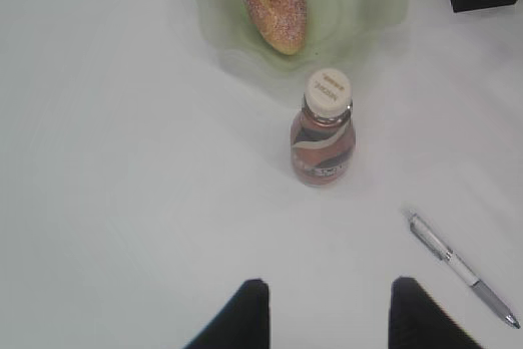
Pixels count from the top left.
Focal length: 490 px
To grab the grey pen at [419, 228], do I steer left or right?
right
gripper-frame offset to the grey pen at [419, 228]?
right by 9.0 cm; down by 13.7 cm; forward by 32.6 cm
